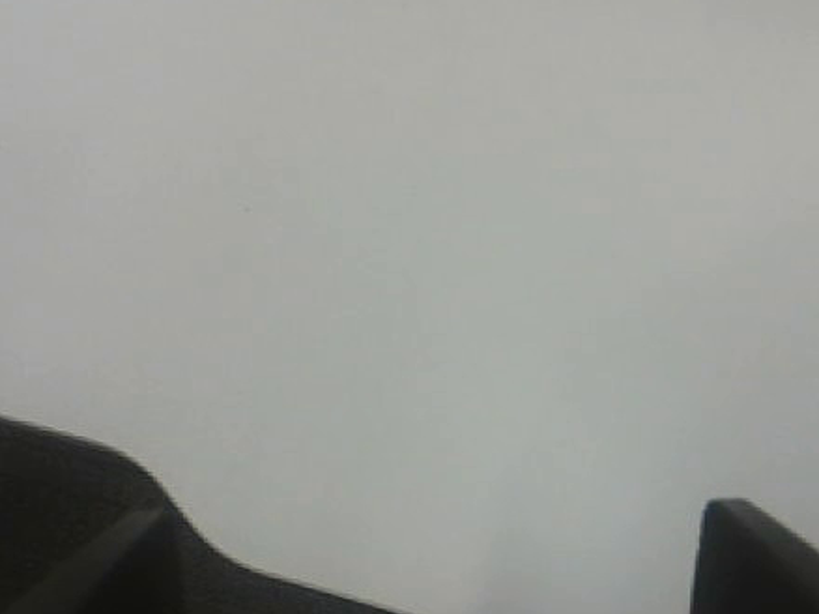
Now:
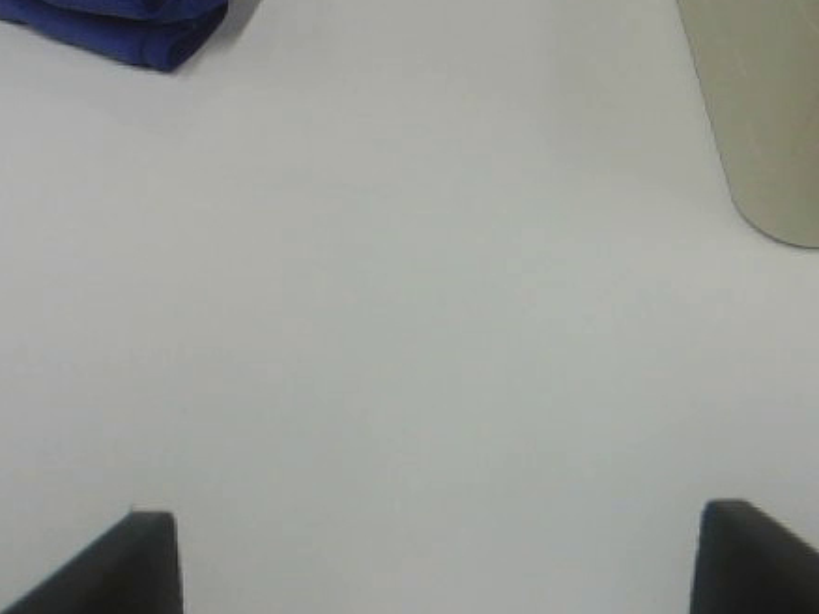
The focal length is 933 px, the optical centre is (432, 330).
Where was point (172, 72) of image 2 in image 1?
out of view
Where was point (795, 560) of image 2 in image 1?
on the gripper
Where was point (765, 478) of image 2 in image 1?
out of view
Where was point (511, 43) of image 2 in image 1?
out of view
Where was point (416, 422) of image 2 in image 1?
[498, 251]
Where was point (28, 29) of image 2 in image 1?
out of view
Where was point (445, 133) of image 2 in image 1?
out of view
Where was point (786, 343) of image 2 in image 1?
out of view
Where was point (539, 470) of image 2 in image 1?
[630, 323]
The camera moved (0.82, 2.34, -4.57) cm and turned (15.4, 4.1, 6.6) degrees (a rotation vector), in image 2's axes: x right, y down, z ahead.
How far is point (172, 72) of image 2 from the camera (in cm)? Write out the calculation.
In image 1: out of view, so can't triangulate
Estimated depth ≈ 48.6 cm
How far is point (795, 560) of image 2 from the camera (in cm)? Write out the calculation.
In image 1: it moves with the camera, so can't triangulate
Estimated depth ≈ 10.0 cm
